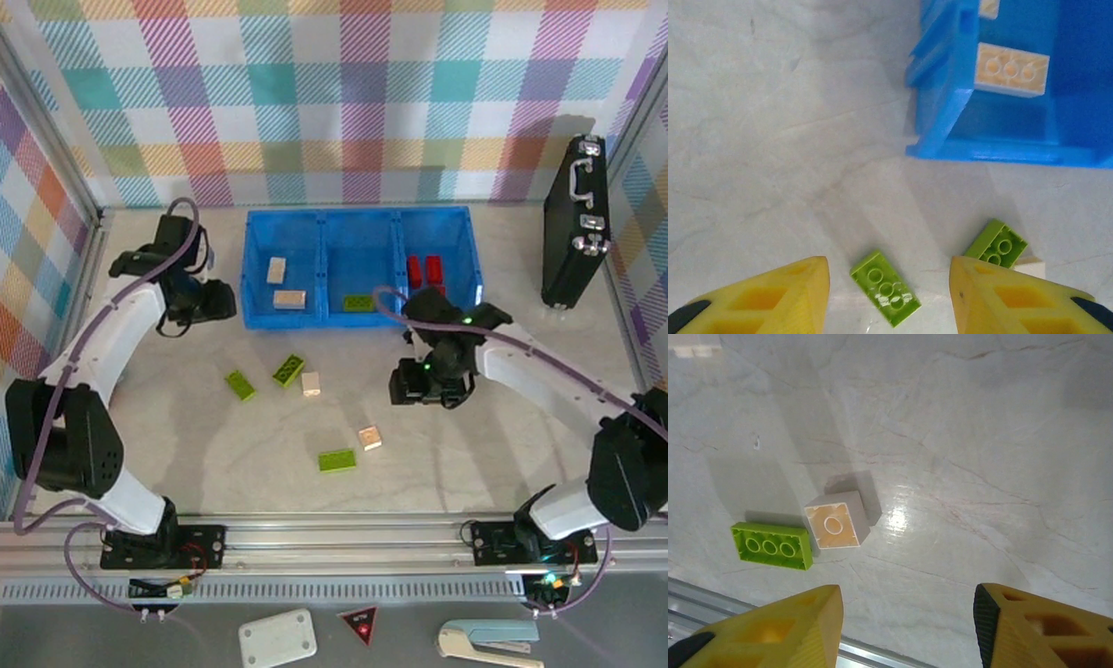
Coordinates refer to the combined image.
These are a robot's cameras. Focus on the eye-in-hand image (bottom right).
Q1. Sideways distance, fingertips to the square tan plastic brick at pixel (837, 525)?
A: 1.7 in to the left
B: 1.7 in to the right
A1. A

Q2. Work out how far the gripper fingertips are from the long green brick at pixel (772, 546).
A: 3.4 in
B: 1.7 in
C: 6.8 in
A2. C

